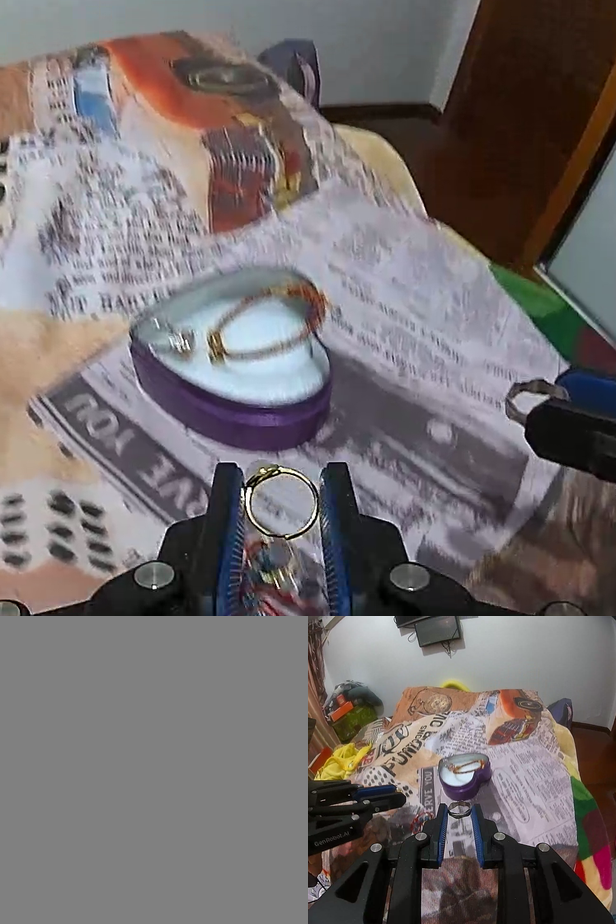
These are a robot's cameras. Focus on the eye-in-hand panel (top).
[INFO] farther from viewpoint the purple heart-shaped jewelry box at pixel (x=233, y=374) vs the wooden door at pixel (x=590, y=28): The wooden door.
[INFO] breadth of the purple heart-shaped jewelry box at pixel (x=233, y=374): 0.093 m.
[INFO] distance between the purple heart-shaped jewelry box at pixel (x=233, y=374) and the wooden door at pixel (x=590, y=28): 1.913 m.
